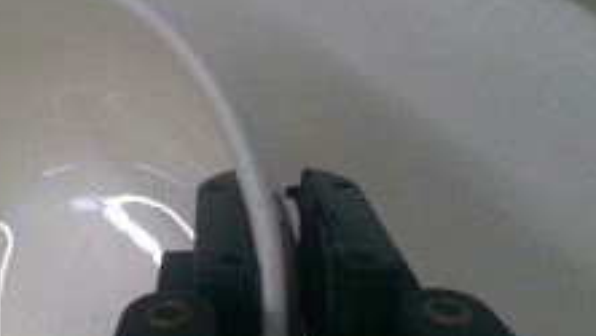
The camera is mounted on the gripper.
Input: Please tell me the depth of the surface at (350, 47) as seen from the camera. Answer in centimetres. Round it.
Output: 17 cm.
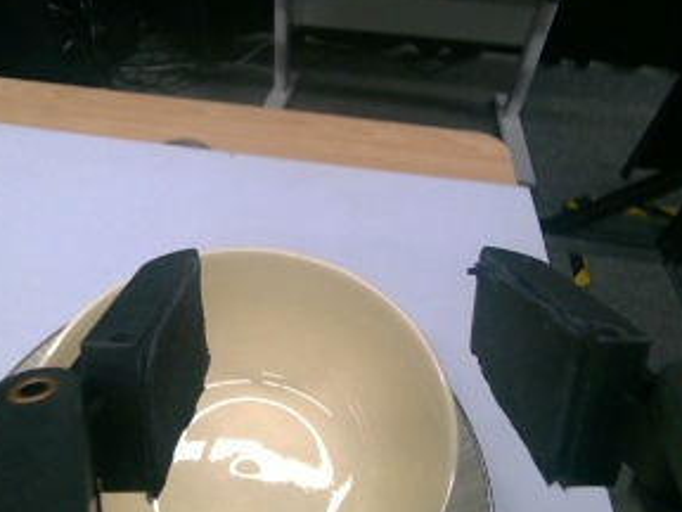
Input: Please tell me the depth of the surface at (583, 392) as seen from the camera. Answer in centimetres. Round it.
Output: 7 cm.
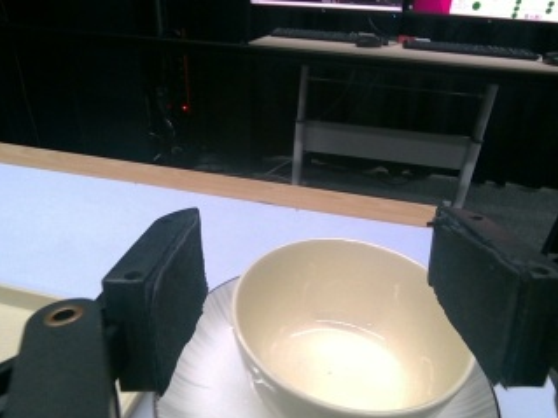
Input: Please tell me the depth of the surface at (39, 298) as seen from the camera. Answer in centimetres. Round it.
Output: 27 cm.
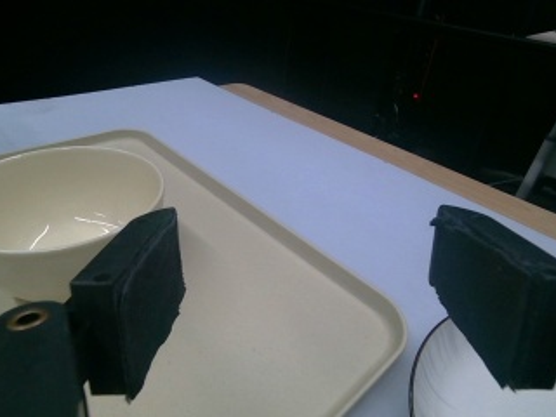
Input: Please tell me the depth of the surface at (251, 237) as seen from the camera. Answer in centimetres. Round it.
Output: 31 cm.
